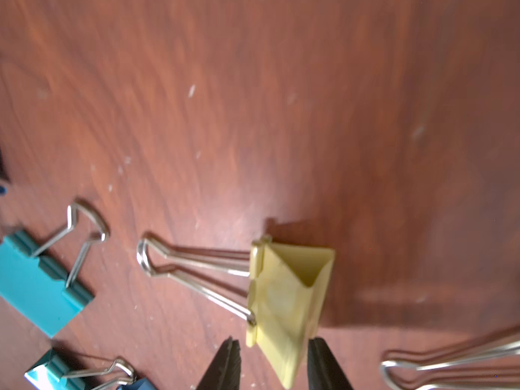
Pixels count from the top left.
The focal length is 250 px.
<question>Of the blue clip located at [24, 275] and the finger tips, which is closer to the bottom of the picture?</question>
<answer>The finger tips.</answer>
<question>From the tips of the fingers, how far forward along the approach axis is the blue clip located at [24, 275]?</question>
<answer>3.9 cm.</answer>
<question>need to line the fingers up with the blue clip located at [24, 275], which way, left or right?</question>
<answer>Left.</answer>
